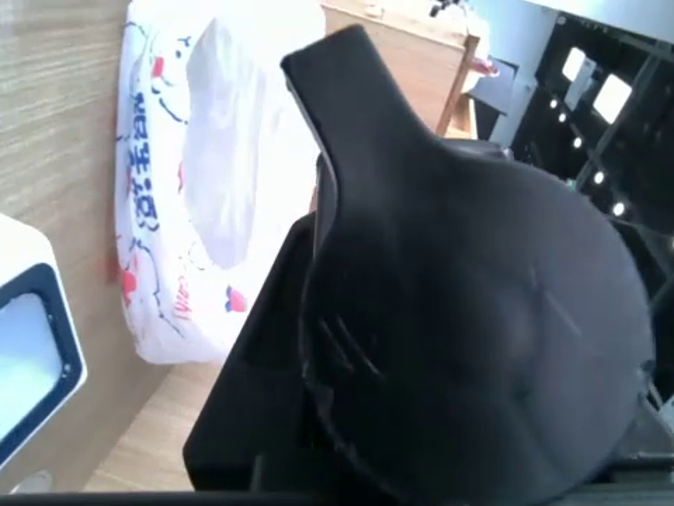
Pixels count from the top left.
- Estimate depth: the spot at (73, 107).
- Approx. 31.5cm
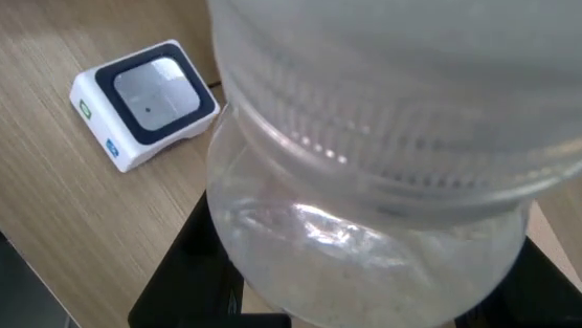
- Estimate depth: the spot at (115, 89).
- Approx. 34.3cm
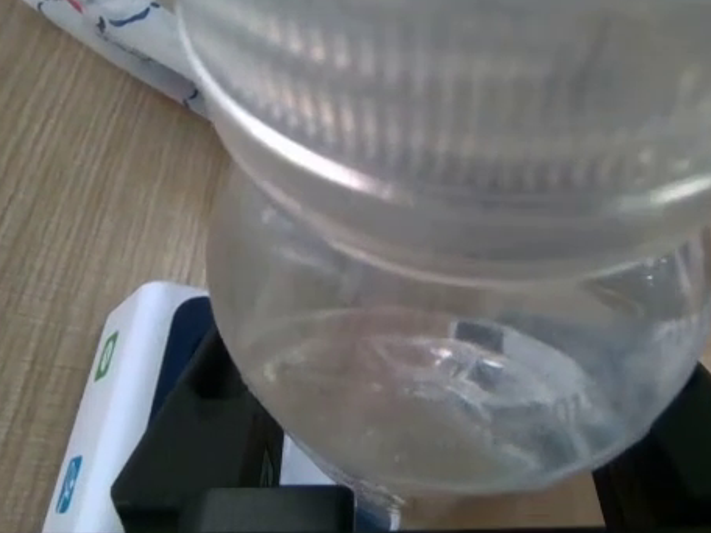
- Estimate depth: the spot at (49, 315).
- Approx. 21.2cm
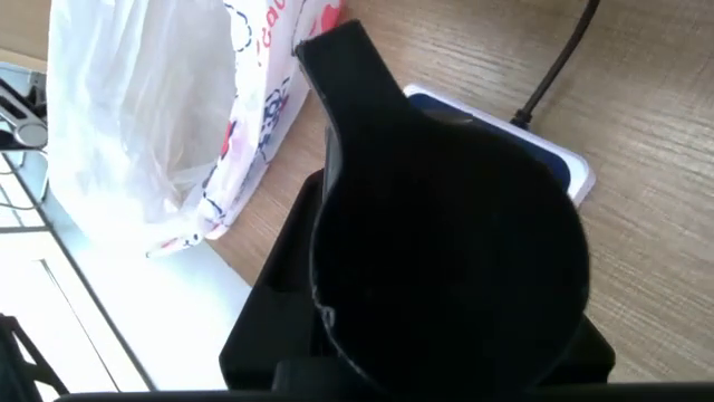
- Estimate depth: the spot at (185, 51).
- Approx. 34.0cm
